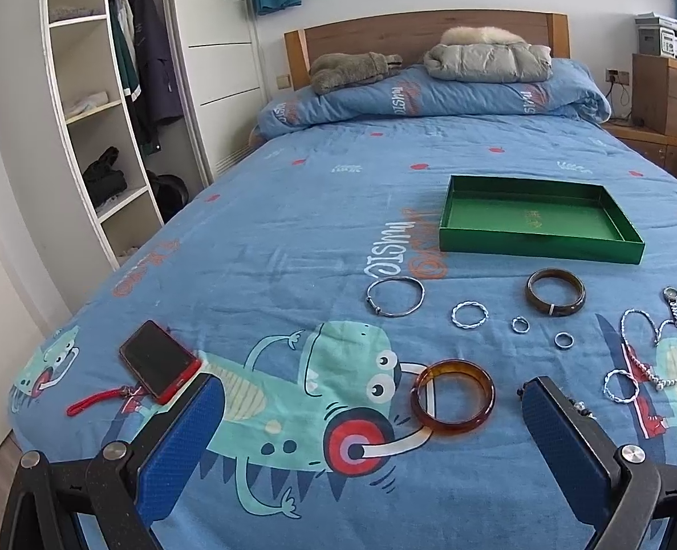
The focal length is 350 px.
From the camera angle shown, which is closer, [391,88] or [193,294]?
[193,294]

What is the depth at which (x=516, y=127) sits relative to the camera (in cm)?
104.3

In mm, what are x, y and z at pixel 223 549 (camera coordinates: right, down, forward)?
(-103, 228, 216)

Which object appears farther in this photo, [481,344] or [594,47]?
[594,47]

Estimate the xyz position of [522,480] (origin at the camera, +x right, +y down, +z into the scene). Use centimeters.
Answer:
(13.8, 16.1, 21.0)

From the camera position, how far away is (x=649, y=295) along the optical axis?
30.7 centimetres

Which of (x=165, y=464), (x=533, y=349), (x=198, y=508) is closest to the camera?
(x=165, y=464)

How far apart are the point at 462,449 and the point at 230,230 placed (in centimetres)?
59.3

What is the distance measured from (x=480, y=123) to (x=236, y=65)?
133.9 cm

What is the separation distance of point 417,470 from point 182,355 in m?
0.311

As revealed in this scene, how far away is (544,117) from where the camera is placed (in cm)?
116.7

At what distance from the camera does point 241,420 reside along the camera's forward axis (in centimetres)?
31.7

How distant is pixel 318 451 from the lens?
0.278 m

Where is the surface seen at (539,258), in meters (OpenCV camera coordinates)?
(0.267, -0.022, 0.412)

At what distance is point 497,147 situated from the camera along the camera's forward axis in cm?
86.1

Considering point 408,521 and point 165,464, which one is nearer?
point 165,464

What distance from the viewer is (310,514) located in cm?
23.4

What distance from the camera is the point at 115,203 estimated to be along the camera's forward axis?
112.6 cm

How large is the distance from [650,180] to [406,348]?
0.779 metres

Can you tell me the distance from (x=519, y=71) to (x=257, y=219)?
1.216 meters

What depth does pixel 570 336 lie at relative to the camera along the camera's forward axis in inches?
11.70

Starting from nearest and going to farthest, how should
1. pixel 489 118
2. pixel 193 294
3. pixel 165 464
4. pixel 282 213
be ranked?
pixel 165 464
pixel 193 294
pixel 282 213
pixel 489 118

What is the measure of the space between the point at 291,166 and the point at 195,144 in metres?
0.785
